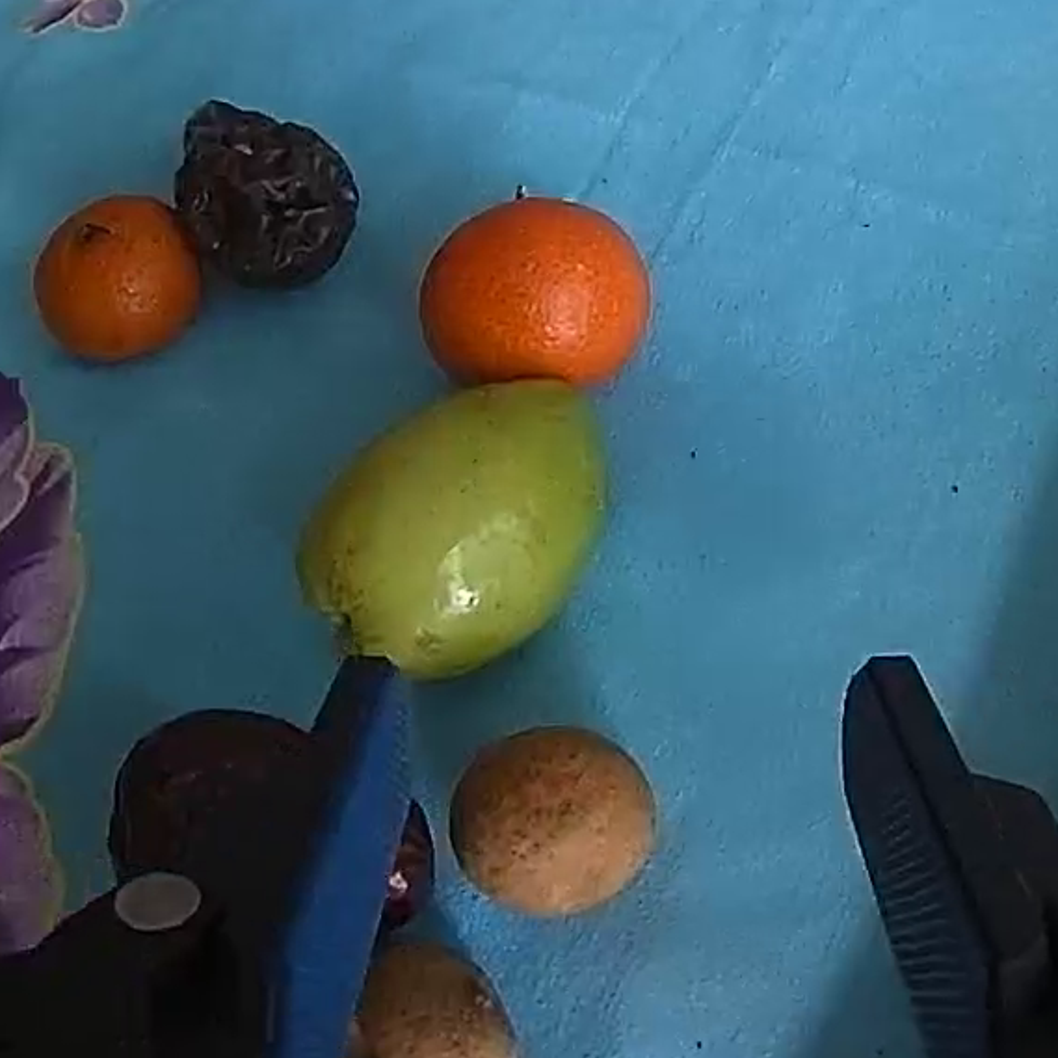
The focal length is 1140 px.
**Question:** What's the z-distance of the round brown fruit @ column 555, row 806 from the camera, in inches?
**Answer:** 5 in.

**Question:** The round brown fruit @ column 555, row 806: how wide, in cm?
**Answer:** 3 cm.

